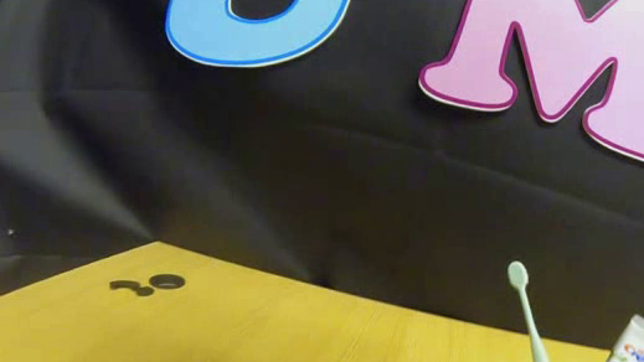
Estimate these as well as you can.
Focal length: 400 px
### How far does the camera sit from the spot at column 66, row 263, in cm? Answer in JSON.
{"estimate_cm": 62.5}

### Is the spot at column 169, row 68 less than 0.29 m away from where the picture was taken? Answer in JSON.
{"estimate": false}

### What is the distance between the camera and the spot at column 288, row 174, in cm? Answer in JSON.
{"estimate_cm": 56.3}

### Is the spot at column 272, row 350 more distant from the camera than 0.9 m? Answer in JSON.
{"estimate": false}

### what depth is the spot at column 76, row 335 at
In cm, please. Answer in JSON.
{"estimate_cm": 34.5}

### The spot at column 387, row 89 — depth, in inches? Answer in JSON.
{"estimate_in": 19.2}

